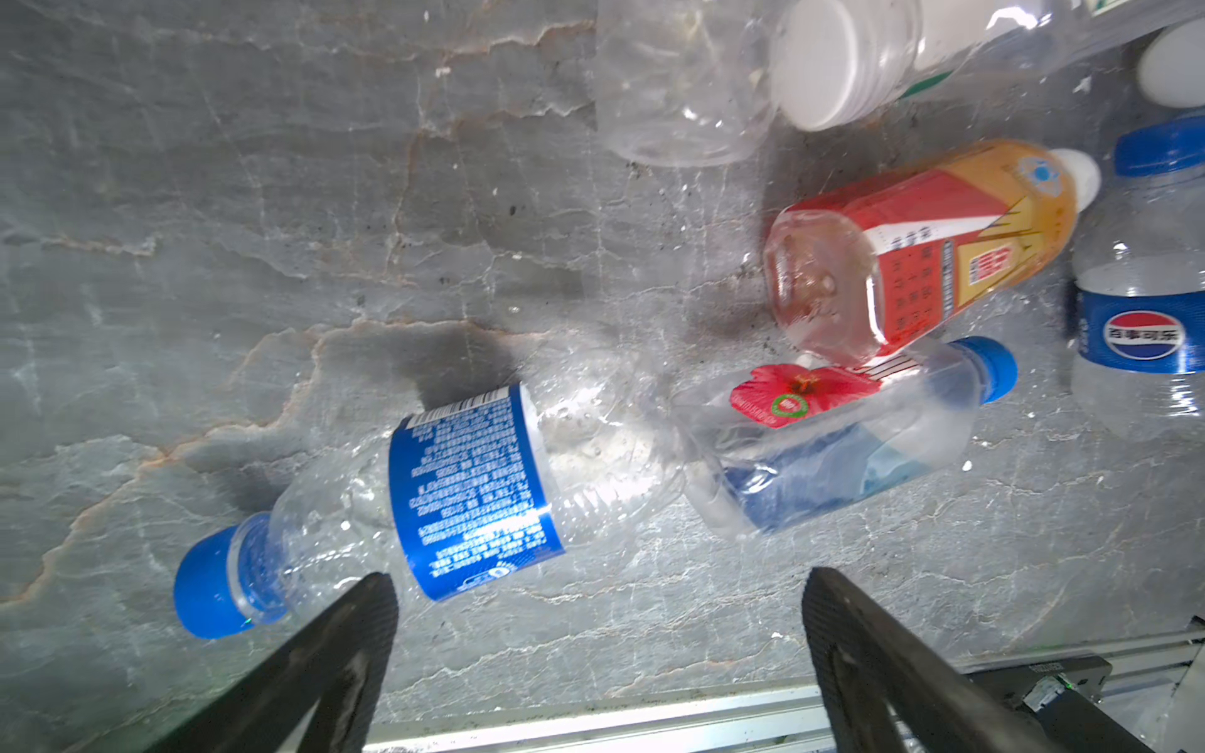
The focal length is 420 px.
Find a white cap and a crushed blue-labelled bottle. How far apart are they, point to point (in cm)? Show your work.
White cap: at (1089, 176), depth ≈ 17.3 cm
Crushed blue-labelled bottle: at (801, 440), depth ≈ 14.9 cm
Offset across the image ≈ 16.2 cm
Depth offset = 17.3 - 14.9 = 2.4 cm
Total distance = √(offset across the image² + depth offset²) = √(16.2² + 2.4²) = 16.4 cm
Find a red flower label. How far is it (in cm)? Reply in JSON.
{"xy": [788, 393], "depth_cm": 16.2}
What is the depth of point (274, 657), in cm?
6.9
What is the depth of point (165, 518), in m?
0.148
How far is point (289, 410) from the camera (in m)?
0.150
